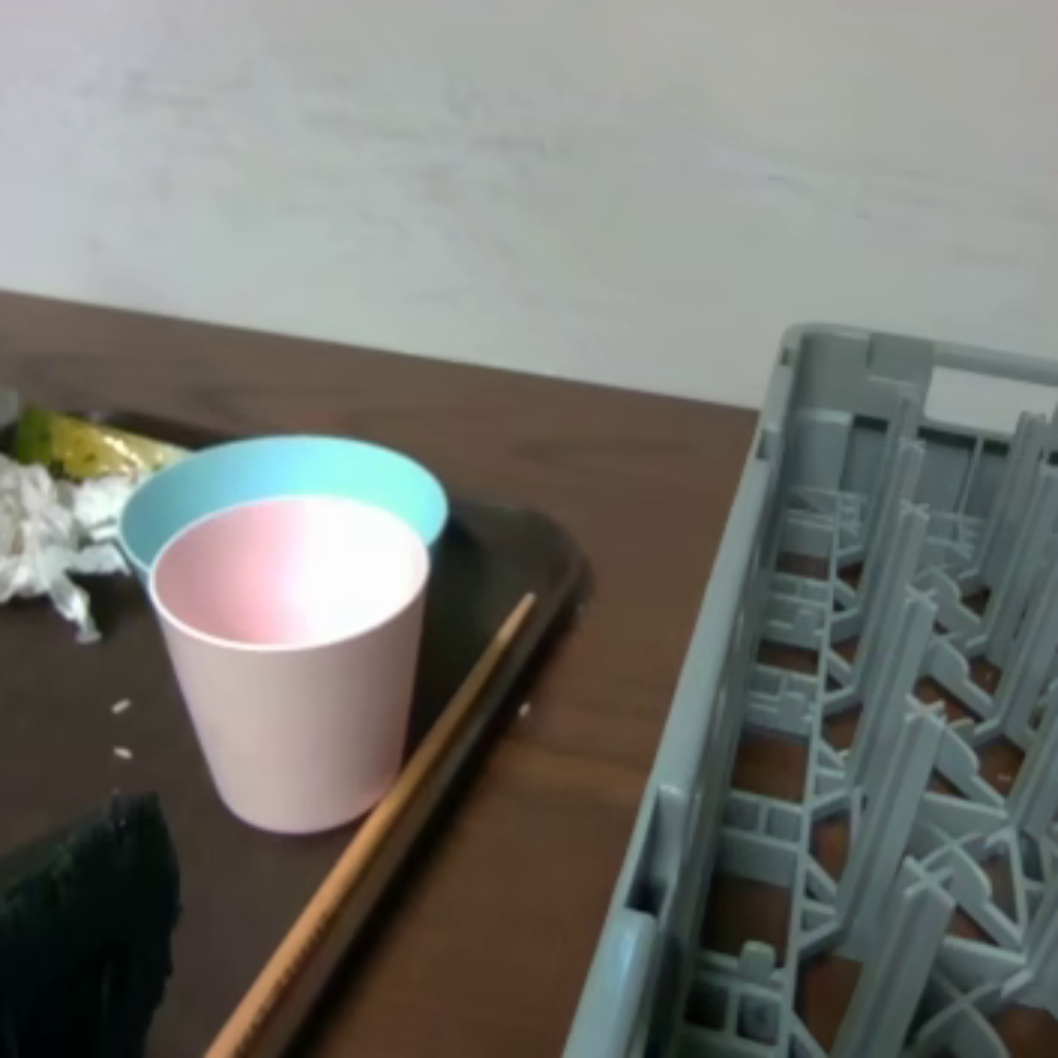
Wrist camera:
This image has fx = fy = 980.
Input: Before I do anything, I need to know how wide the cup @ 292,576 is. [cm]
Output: About 6.2 cm across.
